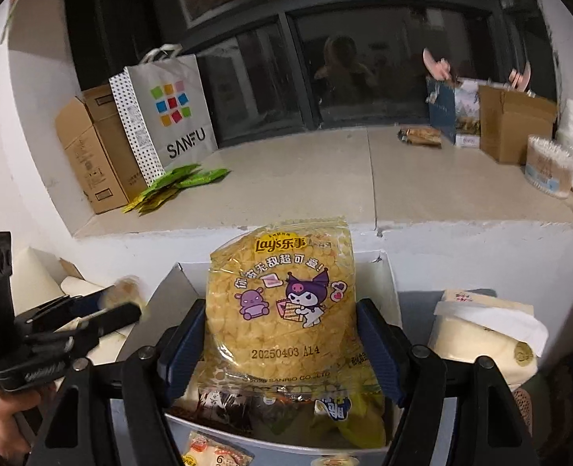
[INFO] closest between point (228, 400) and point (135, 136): Point (228, 400)
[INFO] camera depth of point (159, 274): 51 cm
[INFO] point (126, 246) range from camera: 49 cm
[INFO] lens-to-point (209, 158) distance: 78 cm
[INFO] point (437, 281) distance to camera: 31 cm
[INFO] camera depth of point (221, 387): 10 cm
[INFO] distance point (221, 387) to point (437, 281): 33 cm
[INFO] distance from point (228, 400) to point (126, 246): 46 cm
